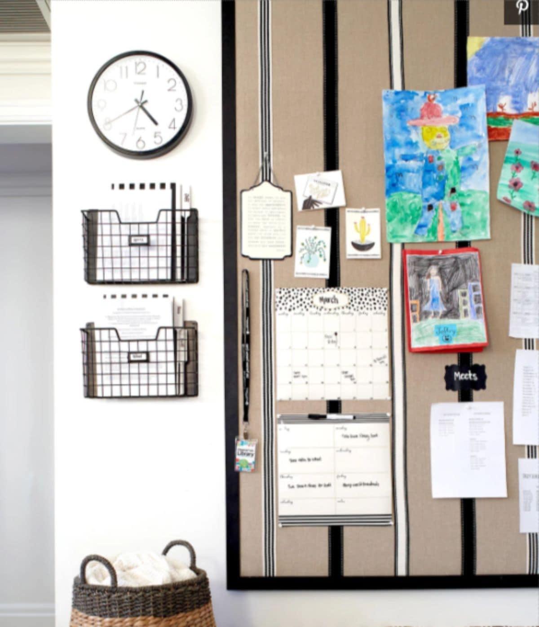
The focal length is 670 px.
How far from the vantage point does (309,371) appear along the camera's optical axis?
1.83m

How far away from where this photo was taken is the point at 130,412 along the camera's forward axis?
183cm

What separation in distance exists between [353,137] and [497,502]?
3.51ft

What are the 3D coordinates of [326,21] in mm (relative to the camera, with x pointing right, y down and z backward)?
(159, -816, -1875)

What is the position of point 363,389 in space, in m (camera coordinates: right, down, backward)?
(0.26, 0.21, -1.82)

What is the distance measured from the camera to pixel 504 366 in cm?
184

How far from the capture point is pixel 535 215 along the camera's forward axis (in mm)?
1861

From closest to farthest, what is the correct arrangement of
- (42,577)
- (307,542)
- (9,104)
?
(307,542) < (9,104) < (42,577)

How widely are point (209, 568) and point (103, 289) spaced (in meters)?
0.81

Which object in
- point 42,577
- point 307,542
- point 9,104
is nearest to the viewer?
point 307,542

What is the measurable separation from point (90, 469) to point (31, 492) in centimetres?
168

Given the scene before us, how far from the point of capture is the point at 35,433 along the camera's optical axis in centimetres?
331

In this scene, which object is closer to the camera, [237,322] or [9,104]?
[237,322]

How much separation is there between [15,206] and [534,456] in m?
2.74

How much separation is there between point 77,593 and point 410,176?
136 centimetres

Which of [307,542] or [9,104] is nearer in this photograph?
[307,542]

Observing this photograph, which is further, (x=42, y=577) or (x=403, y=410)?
(x=42, y=577)

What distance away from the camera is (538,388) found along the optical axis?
184cm

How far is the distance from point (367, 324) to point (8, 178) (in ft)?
7.70

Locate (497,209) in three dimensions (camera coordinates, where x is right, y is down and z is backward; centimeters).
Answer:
(63, -29, -186)

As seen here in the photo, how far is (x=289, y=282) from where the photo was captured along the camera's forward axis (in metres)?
1.84

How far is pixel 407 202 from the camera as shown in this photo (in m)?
1.85

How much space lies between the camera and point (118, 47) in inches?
73.9
